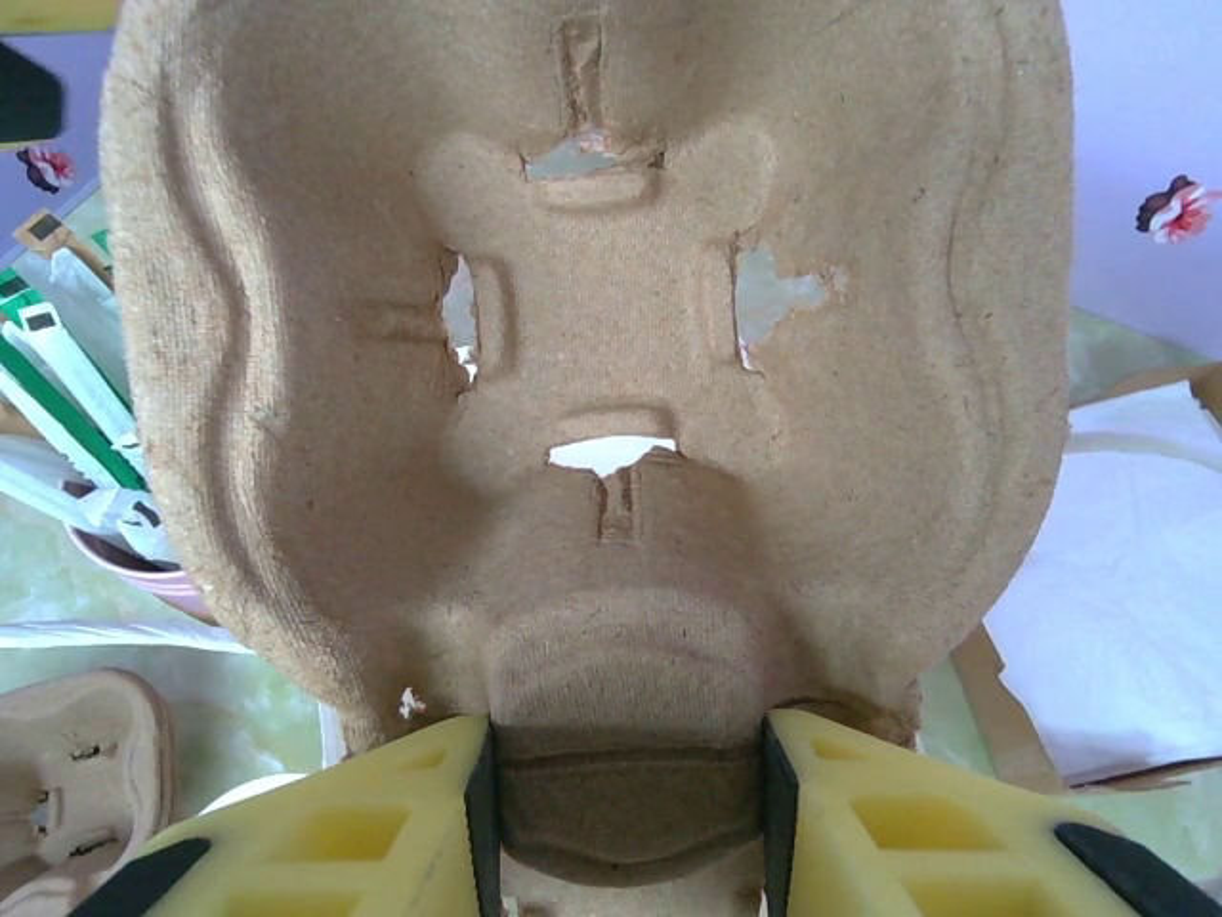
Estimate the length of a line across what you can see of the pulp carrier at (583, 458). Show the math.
Physical size ~ 10.0 cm
Endpoints: (147, 458), (1060, 458)
Size in pixels = 1060 - 147 = 913 px
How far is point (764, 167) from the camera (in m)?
0.107
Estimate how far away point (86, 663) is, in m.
0.416
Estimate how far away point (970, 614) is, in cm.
8.6
